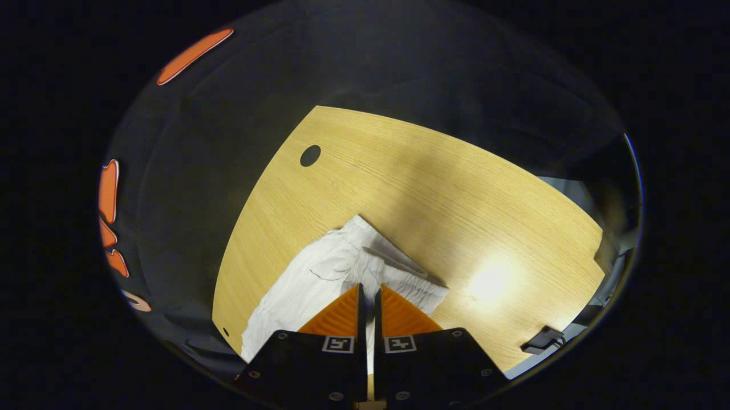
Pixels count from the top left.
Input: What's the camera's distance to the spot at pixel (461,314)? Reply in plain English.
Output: About 164 millimetres.
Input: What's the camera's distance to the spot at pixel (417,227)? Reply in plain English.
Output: About 224 millimetres.
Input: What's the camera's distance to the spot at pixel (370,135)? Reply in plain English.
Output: About 304 millimetres.
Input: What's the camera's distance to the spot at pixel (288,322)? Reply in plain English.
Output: About 248 millimetres.
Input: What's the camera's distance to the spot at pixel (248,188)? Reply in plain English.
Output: About 394 millimetres.
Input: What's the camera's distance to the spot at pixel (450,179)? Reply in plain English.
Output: About 223 millimetres.
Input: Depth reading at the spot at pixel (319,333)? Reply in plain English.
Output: I'd say 72 millimetres.
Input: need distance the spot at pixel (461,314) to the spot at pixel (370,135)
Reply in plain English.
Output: The distance is about 344 millimetres.
